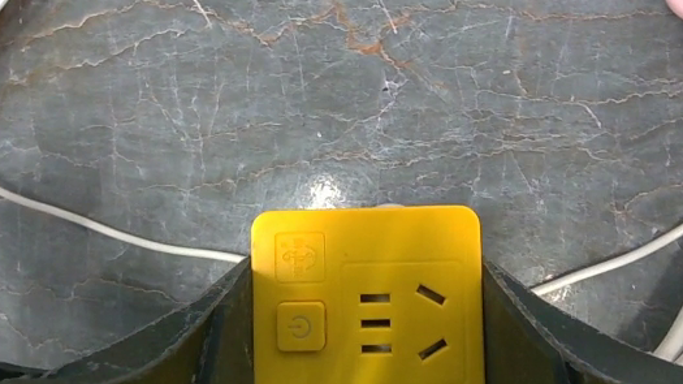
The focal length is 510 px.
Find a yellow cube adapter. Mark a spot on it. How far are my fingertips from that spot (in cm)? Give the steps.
Where the fingertips would meet: at (369, 273), depth ≈ 14.9 cm
Yellow cube adapter: at (368, 294), depth ≈ 12.8 cm
Ahead = object depth − fingertip depth = 12.8 − 14.9 = -2.1 cm
Right of the fingertips ≈ 0.0 cm
Down from the fingertips ≈ 0.3 cm
Straight-line distance = √(ahead² + right² + down²) = √((-2.1)² + 0.0² + 0.3²) = 2.1 cm
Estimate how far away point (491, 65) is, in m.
0.221
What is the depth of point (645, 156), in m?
0.211
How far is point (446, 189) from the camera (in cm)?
22.3
